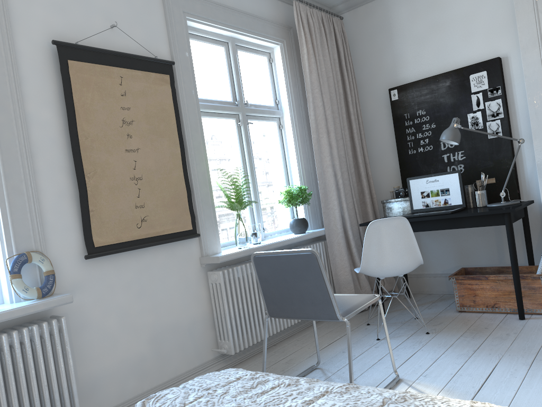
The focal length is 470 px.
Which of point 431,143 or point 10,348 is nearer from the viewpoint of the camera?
point 10,348

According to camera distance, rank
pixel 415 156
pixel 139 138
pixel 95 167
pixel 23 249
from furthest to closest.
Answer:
pixel 415 156, pixel 139 138, pixel 95 167, pixel 23 249

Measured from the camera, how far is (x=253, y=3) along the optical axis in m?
3.77

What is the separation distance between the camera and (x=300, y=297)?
7.56ft

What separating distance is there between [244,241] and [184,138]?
80 centimetres

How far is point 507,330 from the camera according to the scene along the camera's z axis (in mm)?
3018

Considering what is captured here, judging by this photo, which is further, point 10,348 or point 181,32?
point 181,32

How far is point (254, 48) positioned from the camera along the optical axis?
12.7 ft

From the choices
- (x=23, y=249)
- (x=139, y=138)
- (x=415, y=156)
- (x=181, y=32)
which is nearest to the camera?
(x=23, y=249)

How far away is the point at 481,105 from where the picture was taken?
150 inches

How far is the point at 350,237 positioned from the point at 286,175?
756 mm

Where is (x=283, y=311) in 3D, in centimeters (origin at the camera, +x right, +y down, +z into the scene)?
(6, 51, 241)

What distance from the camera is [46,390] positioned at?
6.89 ft

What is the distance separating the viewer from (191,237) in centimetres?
297

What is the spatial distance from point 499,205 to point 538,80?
959 millimetres

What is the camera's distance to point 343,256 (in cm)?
394

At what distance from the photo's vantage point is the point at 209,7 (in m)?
3.35

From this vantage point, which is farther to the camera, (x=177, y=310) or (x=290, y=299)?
(x=177, y=310)

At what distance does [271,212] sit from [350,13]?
7.09 ft

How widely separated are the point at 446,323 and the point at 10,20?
3.23 meters

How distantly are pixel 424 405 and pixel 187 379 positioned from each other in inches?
86.6

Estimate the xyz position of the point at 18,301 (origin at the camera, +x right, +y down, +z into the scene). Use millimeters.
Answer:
(-1165, 411, 2169)

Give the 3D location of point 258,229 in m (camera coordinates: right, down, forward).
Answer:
(-0.09, 0.13, 3.39)
